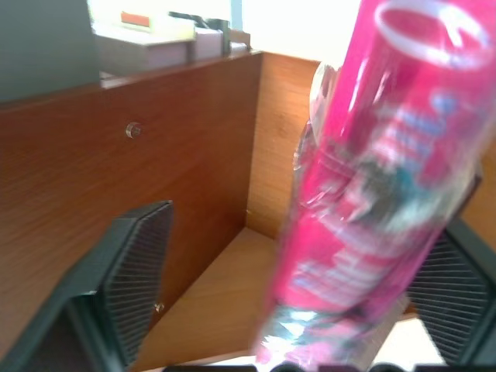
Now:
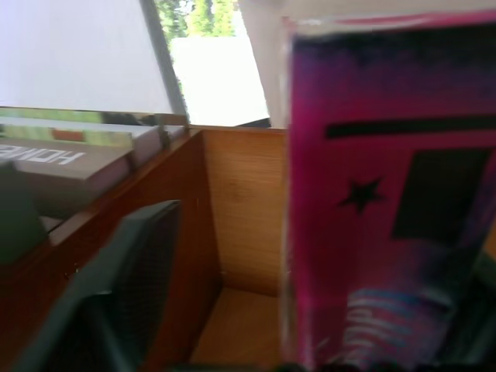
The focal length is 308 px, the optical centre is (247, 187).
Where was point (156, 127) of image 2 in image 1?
[220, 32]
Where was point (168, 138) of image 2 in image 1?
[229, 48]
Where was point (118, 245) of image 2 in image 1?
on the gripper
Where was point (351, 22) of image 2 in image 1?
out of view
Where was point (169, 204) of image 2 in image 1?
on the gripper
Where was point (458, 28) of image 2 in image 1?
out of view
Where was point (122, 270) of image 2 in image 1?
on the gripper
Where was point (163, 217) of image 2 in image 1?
on the gripper
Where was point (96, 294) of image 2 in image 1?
on the gripper
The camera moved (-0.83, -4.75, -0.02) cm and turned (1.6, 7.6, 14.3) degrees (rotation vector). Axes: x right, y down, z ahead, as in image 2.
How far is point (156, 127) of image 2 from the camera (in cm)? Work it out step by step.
Same point in image 1: (220, 32)
Lens distortion: small
Without the rotation = (220, 32) rotated by (-1.6, -7.6, -14.3) degrees = (142, 55)
Parallax in y = 55 - 127 = -72 px
Pixels from centre = 55 - 187 = -132 px
Depth = (focal length × move down - pixels from centre × move ahead) / parallax = (308 × (-4.75) - (-132) × (-0.02)) / (-72) = (-1463 - 2.64) / (-72) = -1465.64 / (-72) = 20.4 cm
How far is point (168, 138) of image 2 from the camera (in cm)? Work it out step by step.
Same point in image 1: (229, 48)
Lens distortion: small
Without the rotation = (229, 48) rotated by (-1.6, -7.6, -14.3) degrees = (155, 69)
Parallax in y = 69 - 138 = -69 px
Pixels from centre = 69 - 187 = -118 px
Depth = (focal length × move down - pixels from centre × move ahead) / parallax = (308 × (-4.75) - (-118) × (-0.02)) / (-69) = (-1463 - 2.36) / (-69) = -1465.36 / (-69) = 21.2 cm
